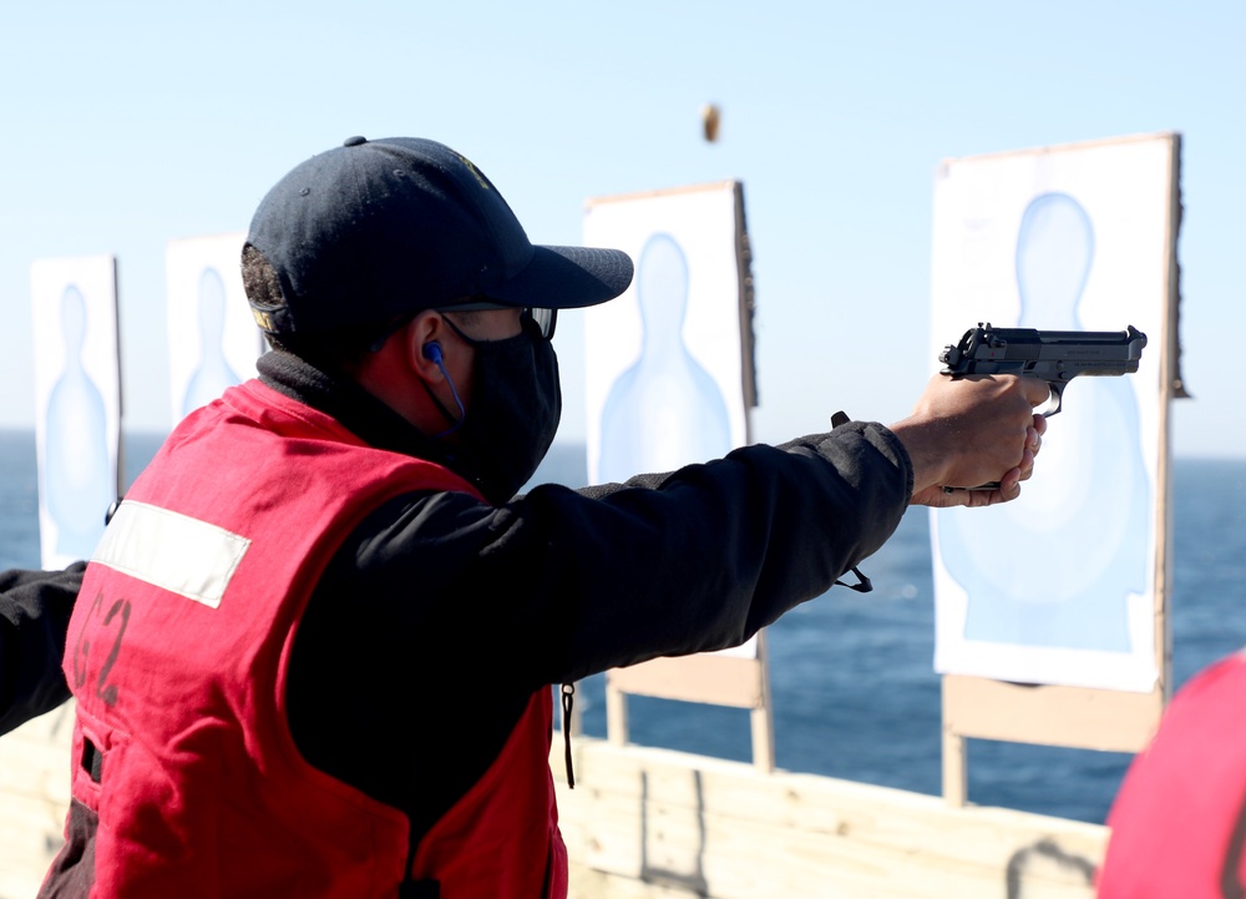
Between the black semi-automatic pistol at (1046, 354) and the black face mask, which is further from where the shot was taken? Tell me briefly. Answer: Looks like the black semi-automatic pistol.
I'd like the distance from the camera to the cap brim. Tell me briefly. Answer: Depth: 1.56m.
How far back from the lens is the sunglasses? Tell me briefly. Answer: About 1.59m from the camera.
